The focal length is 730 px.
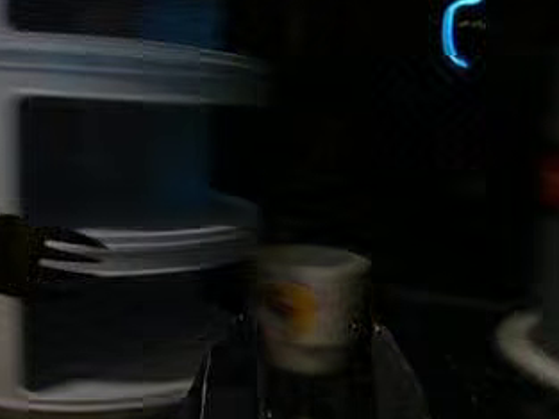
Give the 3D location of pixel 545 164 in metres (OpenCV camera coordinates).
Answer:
(0.160, -0.026, 0.442)

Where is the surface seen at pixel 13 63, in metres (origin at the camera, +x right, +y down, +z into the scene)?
(-0.130, -0.071, 0.352)

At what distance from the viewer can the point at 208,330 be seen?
0.478 m

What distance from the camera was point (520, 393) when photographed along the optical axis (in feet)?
1.460

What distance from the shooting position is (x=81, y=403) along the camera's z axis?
0.388m

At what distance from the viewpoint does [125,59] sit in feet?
1.210

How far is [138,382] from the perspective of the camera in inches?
16.31

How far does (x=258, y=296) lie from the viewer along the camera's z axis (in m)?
0.493

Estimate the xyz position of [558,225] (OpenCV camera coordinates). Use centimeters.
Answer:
(16.3, 1.0, 43.0)

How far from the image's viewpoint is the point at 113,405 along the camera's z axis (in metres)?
0.393

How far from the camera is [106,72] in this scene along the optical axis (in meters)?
0.366

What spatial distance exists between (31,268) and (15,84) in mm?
91

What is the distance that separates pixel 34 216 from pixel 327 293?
0.641ft

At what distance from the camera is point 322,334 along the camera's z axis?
47.0 centimetres
